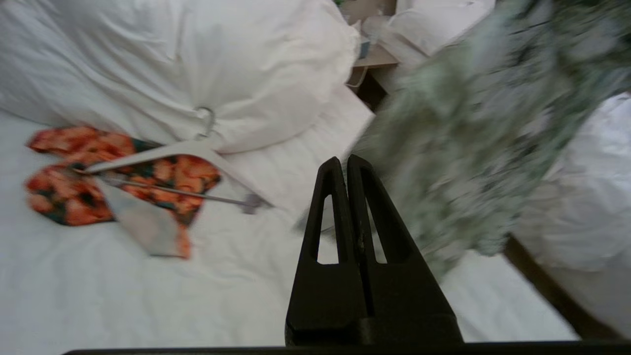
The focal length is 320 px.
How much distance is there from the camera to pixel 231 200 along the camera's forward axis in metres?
0.81

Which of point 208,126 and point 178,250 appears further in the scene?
point 208,126

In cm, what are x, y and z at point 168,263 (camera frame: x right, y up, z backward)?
(-30.9, -16.9, -67.1)

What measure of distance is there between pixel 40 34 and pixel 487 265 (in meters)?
1.23

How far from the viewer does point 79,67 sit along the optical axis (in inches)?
30.66

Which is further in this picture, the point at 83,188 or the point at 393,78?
the point at 393,78

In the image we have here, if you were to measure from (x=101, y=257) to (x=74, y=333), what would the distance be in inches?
5.78

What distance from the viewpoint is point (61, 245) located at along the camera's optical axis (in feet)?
2.15

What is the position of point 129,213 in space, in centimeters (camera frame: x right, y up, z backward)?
(-41.1, -6.7, -70.4)

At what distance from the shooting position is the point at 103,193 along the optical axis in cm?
71.7

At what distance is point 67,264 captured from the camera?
0.63 meters

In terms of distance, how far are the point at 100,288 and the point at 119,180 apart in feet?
0.86

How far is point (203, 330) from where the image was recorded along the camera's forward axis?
59.3 cm

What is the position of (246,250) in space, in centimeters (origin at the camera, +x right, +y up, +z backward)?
(-15.5, -15.1, -72.2)

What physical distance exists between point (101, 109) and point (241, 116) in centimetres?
34.3

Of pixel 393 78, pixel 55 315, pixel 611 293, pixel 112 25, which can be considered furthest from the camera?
pixel 393 78

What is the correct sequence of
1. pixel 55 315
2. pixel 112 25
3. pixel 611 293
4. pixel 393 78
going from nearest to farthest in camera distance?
1. pixel 55 315
2. pixel 112 25
3. pixel 611 293
4. pixel 393 78

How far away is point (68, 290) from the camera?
0.60 m

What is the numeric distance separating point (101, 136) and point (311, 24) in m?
0.67

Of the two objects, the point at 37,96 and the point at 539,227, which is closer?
the point at 37,96

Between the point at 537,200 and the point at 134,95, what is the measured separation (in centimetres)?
133.3

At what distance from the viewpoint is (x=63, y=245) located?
656 millimetres

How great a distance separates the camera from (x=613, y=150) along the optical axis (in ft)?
3.27
